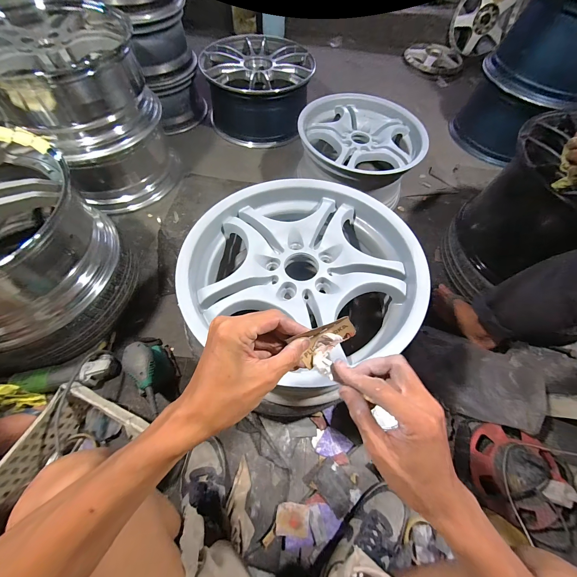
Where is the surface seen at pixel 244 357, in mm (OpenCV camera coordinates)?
(-39, 60, 226)

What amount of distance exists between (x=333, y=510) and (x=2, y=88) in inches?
52.75

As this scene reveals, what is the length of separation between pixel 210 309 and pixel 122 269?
0.462 m

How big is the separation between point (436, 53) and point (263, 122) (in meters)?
1.146

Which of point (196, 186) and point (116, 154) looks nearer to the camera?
point (116, 154)

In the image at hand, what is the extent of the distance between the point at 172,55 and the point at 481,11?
1.659 m

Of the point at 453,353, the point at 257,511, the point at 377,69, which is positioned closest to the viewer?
the point at 257,511

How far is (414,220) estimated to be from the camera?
1.021 m

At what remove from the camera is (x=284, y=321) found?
249mm

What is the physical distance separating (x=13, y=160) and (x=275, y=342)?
2.885 ft

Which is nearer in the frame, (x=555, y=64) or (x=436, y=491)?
(x=436, y=491)

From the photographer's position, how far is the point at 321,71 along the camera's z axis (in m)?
1.501

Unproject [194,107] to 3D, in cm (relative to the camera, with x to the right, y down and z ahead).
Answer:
(-47.4, -91.5, 130.3)

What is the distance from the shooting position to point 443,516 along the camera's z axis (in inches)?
8.82

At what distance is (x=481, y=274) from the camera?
2.584 feet

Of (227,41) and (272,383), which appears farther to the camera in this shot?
(227,41)

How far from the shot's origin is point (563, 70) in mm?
967

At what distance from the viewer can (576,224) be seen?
0.589 m

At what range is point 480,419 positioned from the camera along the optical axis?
2.146ft

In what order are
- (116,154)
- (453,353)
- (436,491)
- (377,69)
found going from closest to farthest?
(436,491)
(453,353)
(116,154)
(377,69)

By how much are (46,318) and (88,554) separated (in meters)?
0.650

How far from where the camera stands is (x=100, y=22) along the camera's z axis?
2.824 ft

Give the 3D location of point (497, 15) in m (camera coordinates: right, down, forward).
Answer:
(1.123, -1.466, 1.391)
